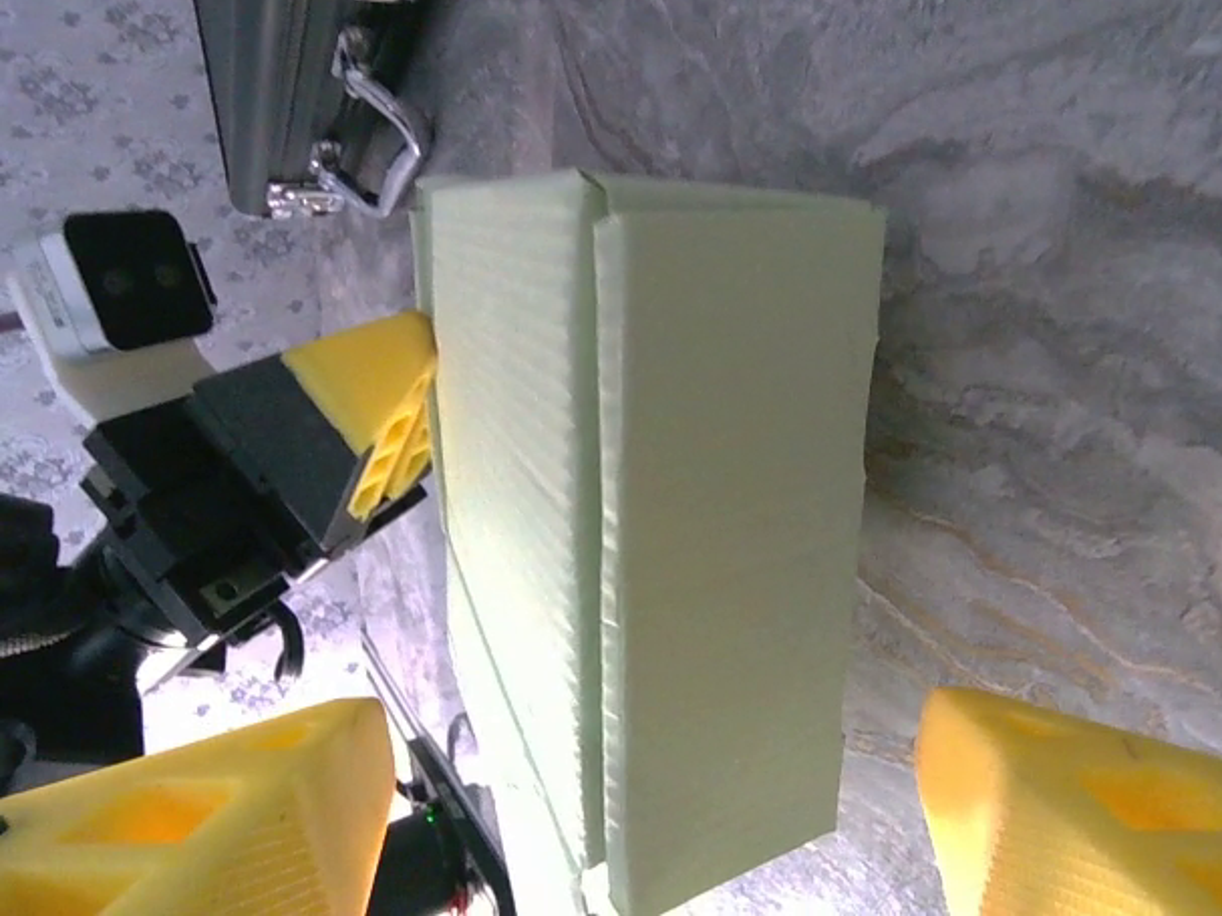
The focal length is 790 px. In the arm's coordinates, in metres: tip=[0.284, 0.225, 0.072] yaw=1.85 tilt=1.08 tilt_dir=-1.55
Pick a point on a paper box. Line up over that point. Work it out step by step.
Paper box: pixel (685, 516)
Where the gripper would land: (982, 618)
Gap right in the picture: about -0.007 m
Gap up in the picture: about 0.023 m
Picture right, in the arm's axes = (cos(yaw), sin(yaw)) = (cos(1.85), sin(1.85)) = (-0.276, 0.961)
Picture up, in the arm's axes = (-sin(yaw), cos(yaw)) = (-0.961, -0.276)
Move = gap right * picture right + gap up * picture up = -0.007 * (-0.276, 0.961) + 0.023 * (-0.961, -0.276) = (-0.020, -0.013) m
Goal = tip + move = (0.284, 0.225) + (-0.020, -0.013) = (0.264, 0.212) m
Distance to move = sqrt((-0.020)^2 + (-0.013)^2) = 0.024 m
Lined up before the move (within 0.02 m)? 0.024 >= 0.02, so no
